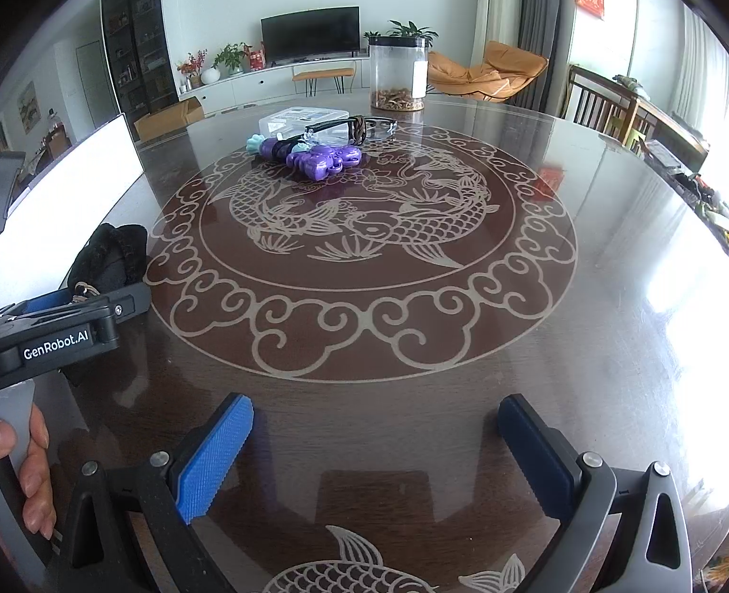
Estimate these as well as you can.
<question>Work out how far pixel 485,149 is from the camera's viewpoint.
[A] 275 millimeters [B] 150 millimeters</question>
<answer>[A] 275 millimeters</answer>
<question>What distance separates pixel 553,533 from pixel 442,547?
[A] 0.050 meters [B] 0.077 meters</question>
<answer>[A] 0.050 meters</answer>
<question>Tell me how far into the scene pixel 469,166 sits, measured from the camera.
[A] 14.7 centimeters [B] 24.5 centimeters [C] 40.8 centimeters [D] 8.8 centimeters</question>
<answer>[B] 24.5 centimeters</answer>
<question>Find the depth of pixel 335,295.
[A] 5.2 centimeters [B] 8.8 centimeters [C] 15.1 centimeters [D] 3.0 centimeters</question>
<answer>[C] 15.1 centimeters</answer>
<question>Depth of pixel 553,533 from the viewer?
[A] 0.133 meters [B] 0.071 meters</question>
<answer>[B] 0.071 meters</answer>
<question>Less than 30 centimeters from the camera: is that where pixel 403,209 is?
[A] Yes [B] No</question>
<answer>[A] Yes</answer>
